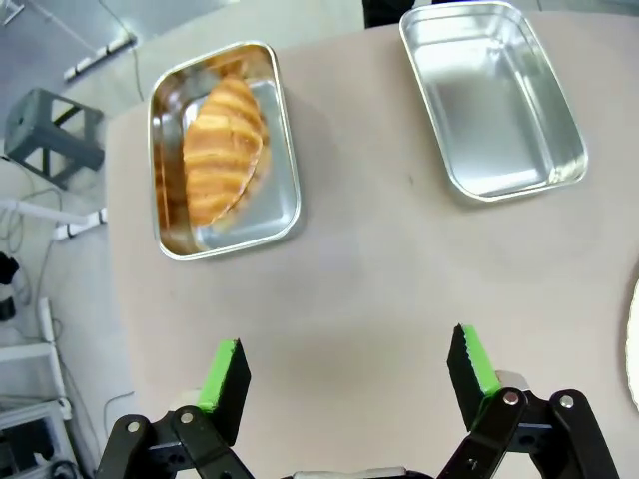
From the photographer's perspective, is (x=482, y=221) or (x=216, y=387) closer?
(x=216, y=387)

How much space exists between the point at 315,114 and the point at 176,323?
24.2 cm

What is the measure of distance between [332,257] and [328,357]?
0.285 ft

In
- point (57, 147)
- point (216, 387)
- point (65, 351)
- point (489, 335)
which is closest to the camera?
point (216, 387)

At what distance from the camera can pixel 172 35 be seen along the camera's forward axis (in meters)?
1.461

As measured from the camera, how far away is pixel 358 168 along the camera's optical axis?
0.315 meters

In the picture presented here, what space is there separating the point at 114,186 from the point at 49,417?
147.4cm

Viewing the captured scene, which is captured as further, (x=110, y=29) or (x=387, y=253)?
(x=110, y=29)

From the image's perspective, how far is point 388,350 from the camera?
296mm

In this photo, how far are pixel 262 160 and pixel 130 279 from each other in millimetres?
187

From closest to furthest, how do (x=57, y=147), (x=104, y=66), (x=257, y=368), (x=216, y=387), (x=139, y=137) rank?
(x=216, y=387)
(x=257, y=368)
(x=139, y=137)
(x=57, y=147)
(x=104, y=66)

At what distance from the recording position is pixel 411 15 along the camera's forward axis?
26.4 cm

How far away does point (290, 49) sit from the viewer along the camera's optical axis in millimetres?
338

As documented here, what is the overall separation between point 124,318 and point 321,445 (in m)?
0.239

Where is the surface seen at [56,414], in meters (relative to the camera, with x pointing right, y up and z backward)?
(-1.174, -0.757, -1.179)

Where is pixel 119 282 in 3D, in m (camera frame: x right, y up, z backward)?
(-0.215, -0.041, -0.347)

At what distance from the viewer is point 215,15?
1.423m

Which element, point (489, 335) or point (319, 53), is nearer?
point (489, 335)

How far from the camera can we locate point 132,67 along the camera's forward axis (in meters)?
1.488

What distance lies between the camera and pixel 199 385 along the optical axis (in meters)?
0.322

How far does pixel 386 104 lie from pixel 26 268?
1969mm

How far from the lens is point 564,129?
250mm

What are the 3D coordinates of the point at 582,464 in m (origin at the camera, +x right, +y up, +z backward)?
(0.063, -0.053, -0.058)
